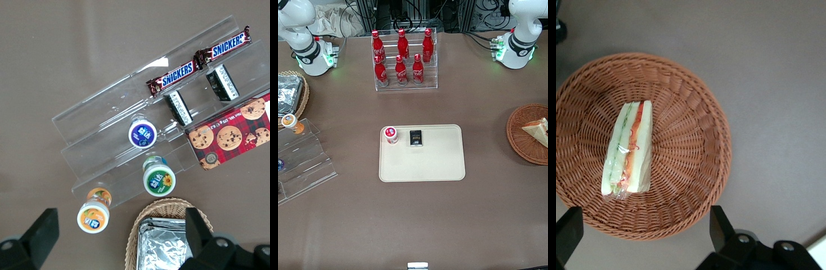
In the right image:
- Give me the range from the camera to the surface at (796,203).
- 39.7cm
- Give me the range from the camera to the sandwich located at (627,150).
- 28.7cm
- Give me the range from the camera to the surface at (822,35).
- 35.5cm
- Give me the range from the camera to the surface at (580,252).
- 41.3cm
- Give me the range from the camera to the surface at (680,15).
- 34.7cm
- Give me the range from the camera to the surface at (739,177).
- 38.9cm
